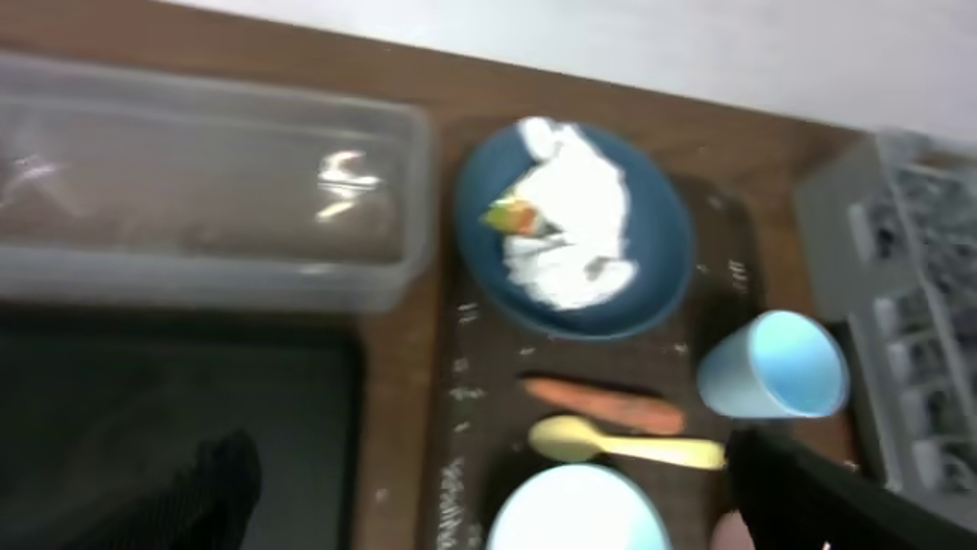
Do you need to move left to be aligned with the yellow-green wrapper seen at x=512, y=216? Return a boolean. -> false
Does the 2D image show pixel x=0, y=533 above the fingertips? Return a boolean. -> False.
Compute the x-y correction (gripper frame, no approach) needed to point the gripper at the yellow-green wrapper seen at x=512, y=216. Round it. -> 2 centimeters right / 7 centimeters down.
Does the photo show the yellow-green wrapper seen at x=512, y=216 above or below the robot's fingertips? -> Above.
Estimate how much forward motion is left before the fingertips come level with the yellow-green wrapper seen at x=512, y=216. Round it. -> 32 centimeters forward.
